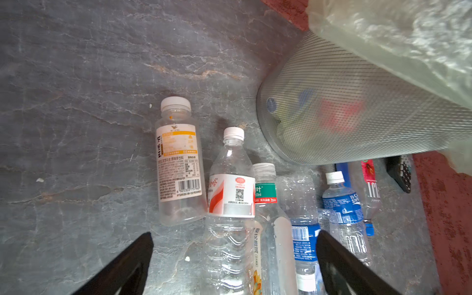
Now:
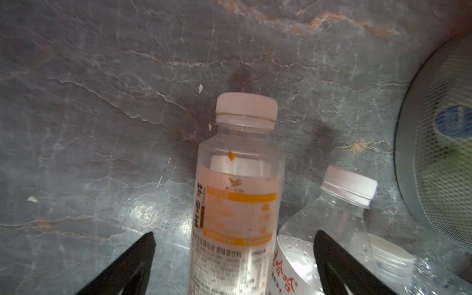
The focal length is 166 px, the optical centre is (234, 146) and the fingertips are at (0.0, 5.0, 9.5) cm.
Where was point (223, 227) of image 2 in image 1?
[172, 147]
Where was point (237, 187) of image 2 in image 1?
[175, 129]
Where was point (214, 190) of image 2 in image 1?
[166, 134]
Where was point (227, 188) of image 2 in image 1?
[171, 130]
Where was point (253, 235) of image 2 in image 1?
[187, 148]
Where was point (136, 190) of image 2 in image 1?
[116, 164]
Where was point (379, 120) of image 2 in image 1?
[248, 113]
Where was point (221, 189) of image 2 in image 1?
[168, 132]
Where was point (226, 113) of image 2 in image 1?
[165, 106]
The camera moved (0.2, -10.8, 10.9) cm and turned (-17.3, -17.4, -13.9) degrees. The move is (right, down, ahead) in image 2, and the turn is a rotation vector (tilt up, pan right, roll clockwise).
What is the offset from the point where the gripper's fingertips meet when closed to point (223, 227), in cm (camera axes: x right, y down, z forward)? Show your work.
Match in image 1: (172, 147)
Lens distortion: small
Without the rotation = (172, 147) rotated by (17.3, 17.4, 13.9) degrees = (231, 88)
Disparity in y = 88 - 227 = -139 px
Pixels from centre = 88 - 146 = -58 px
Depth = (focal length * move down - pixels from centre * move ahead) / disparity = (166 * (-10.8) - (-58) * 10.9) / (-139) = (-1792.8 - (-632.2)) / (-139) = -1160.6 / (-139) = 8.3 cm
Right of the camera ≈ -0.5 cm
Down from the camera ≈ 3.8 cm
From the fingertips = (right, down, depth) - fingertips = (-0.5, 3.8, 8.3) - (0.0, 5.0, 9.5) = (-0.5, -1.2, -1.2) cm
Between the fingers? maybe
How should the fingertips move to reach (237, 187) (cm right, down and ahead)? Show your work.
Match in image 1: (175, 129)
Lens distortion: small
Without the rotation = (175, 129) rotated by (17.3, 17.4, 13.9) degrees = (237, 69)
Disparity in y = 69 - 187 = -118 px
Pixels from centre = 69 - 146 = -77 px
Depth = (focal length * move down - pixels from centre * move ahead) / disparity = (166 * (-10.8) - (-77) * 10.9) / (-118) = (-1792.8 - (-839.3)) / (-118) = -953.5 / (-118) = 8.1 cm
Right of the camera = (x - centre x) * depth / focal length = (237 - 234) * 8.1 / 166 = 0.1 cm
Down from the camera = (y - centre y) * depth / focal length = (187 - 146) * 8.1 / 166 = 2.0 cm
From the fingertips = (right, down, depth) - fingertips = (0.1, 2.0, 8.1) - (0.0, 5.0, 9.5) = (0.1, -3.0, -1.4) cm
Between the fingers? no
